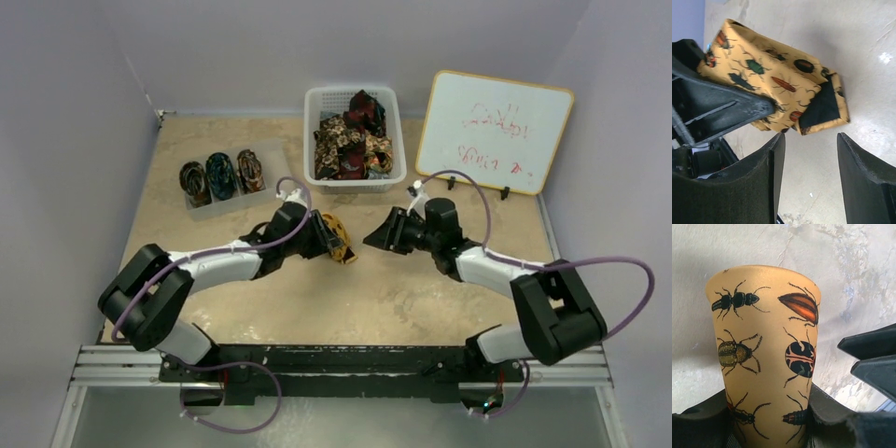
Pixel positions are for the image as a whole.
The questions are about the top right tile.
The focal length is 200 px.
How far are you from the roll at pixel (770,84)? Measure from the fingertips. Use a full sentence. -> The gap between the jaw tips and the roll at pixel (770,84) is about 63 millimetres.
